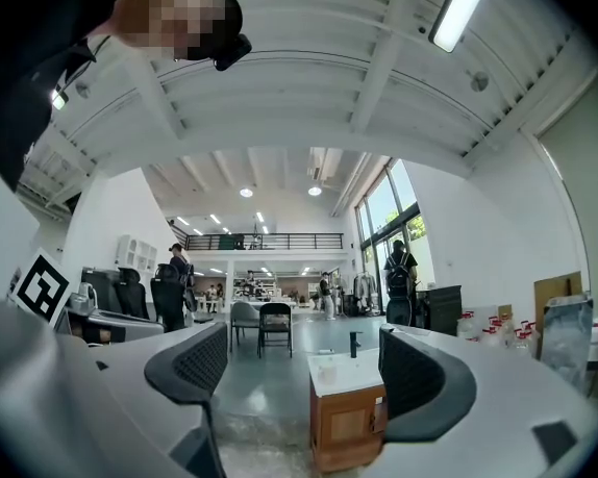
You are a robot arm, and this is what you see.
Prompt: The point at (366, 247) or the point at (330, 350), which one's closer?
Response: the point at (330, 350)

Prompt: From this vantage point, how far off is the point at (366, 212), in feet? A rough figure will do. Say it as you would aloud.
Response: nineteen feet

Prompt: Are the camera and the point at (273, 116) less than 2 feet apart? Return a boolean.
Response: false

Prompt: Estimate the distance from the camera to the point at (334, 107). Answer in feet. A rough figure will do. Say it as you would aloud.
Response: four feet

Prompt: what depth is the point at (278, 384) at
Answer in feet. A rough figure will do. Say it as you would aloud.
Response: four feet

